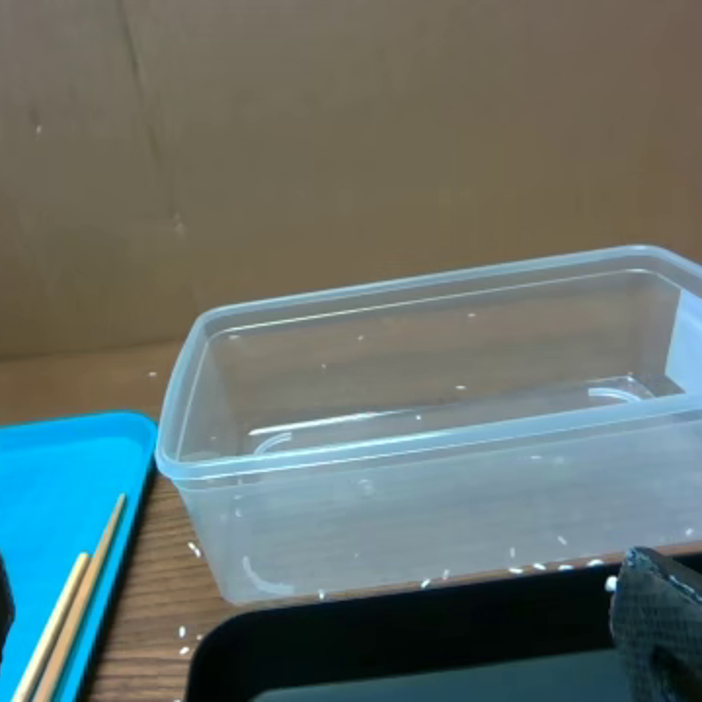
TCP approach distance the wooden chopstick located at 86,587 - 186 mm
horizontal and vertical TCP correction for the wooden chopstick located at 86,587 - 122 mm left and 191 mm down
